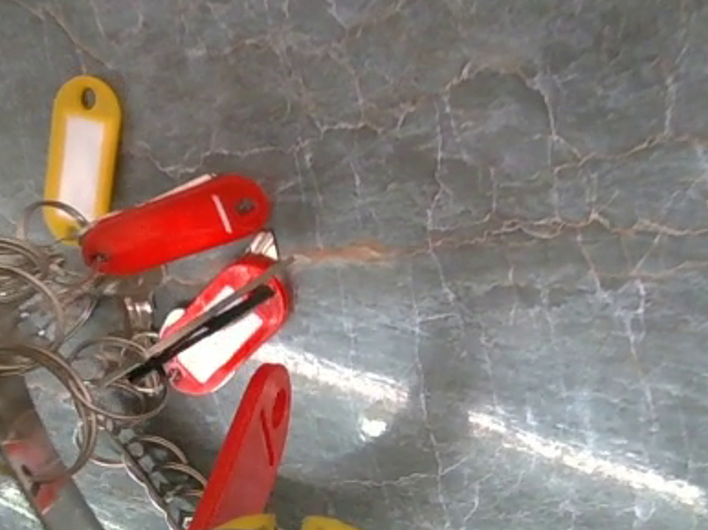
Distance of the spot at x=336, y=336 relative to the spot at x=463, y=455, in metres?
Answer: 0.046 metres
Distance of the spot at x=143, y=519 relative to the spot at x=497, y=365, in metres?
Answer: 0.130 metres
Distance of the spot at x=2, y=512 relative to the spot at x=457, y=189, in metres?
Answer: 0.202 metres
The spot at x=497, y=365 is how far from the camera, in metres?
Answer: 0.183 metres
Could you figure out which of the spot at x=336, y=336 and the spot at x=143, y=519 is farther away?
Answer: the spot at x=143, y=519
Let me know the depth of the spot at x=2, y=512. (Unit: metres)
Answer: 0.250 metres
